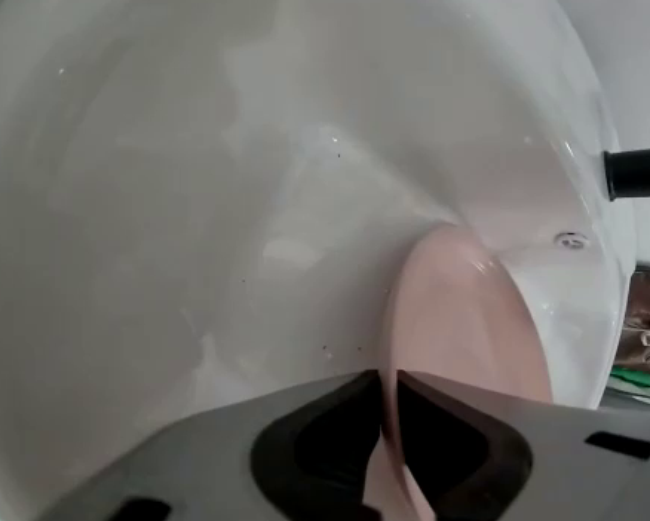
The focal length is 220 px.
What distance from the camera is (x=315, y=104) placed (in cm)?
11.2

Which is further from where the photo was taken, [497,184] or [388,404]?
[497,184]

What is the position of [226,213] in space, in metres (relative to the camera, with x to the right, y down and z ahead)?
(-0.055, -0.026, 0.123)

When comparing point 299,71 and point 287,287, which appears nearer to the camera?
point 299,71

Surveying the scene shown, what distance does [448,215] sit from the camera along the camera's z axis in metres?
0.167

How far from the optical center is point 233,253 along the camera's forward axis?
13.3cm

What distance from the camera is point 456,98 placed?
84 millimetres

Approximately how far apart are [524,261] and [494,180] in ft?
0.433

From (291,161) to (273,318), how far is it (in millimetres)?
100

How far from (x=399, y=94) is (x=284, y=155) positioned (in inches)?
2.84

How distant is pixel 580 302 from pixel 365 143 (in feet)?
1.196

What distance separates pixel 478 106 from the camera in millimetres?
81

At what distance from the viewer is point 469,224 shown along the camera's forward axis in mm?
170

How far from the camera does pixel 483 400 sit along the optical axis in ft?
0.201

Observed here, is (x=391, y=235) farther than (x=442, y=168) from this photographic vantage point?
Yes

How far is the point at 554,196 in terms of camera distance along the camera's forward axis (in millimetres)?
99

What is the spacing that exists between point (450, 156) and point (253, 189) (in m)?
0.122

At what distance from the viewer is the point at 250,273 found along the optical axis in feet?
0.462

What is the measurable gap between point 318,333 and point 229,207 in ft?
0.329

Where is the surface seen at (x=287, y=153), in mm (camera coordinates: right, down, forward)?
(-24, -62, 127)

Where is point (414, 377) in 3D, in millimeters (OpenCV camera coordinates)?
(39, 54, 89)
